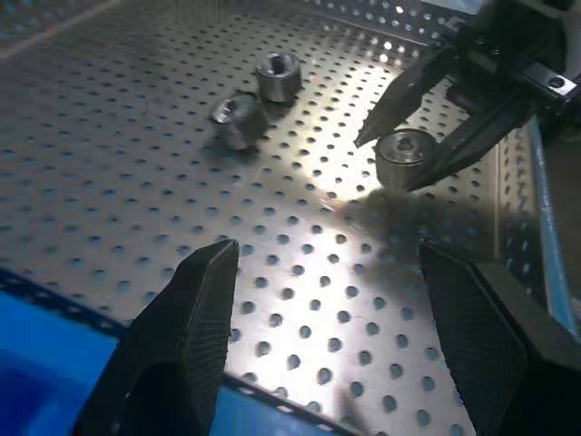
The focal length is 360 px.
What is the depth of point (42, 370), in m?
0.09
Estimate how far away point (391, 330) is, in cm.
17.7
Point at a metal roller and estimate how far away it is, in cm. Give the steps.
Location: (279, 68)
Opposite edges: (278, 53), (278, 102)
Apparent size = 102 - 53 = 49 px
Actual size ≈ 3.8 cm
Depth = focal length * actual size / apparent size = 360 * 3.8 / 49 = 27.9 cm
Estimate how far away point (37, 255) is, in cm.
18.2
